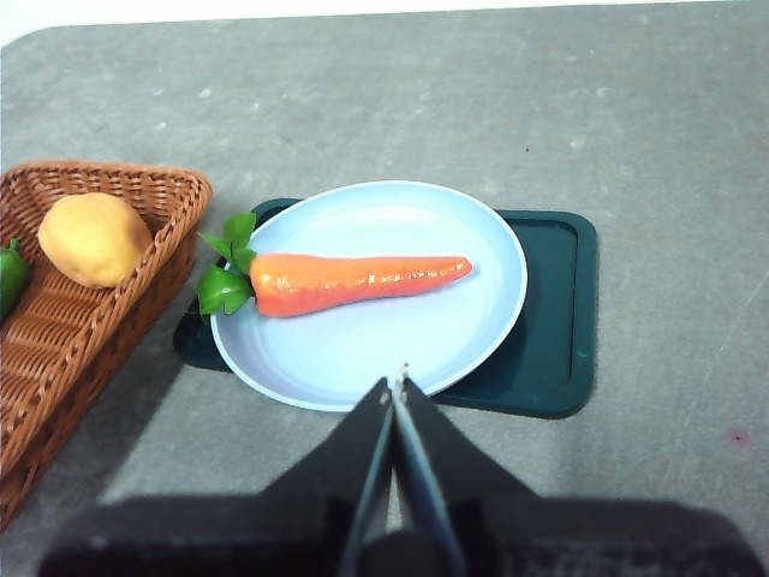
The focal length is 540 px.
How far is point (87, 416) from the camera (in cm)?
34.0
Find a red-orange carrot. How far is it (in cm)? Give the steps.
Location: (355, 280)
Edge pixels: (251, 284), (447, 284)
Apparent size = 447 − 251 = 196 px
Real size ≈ 12.2 cm
Distance = focal length × real size ÷ apparent size = 540 × 12.2 ÷ 196 = 33.6 cm
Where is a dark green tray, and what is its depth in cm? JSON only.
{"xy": [559, 326], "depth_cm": 33.0}
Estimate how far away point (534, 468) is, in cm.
27.9
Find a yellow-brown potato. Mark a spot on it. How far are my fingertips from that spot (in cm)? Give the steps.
Where the fingertips would meet: at (398, 416), depth ≈ 12.3 cm
Yellow-brown potato: at (95, 238), depth ≈ 34.9 cm
Forward = object depth − fingertip depth = 34.9 − 12.3 = 22.6 cm
Right of the fingertips ≈ -19.2 cm
Down from the fingertips ≈ -6.1 cm
Straight-line distance = √(forward² + right² + down²) = √(22.6² + (-19.2)² + (-6.1)²) = 30.3 cm
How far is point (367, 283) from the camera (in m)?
0.337
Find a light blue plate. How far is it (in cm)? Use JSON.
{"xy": [362, 349], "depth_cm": 33.3}
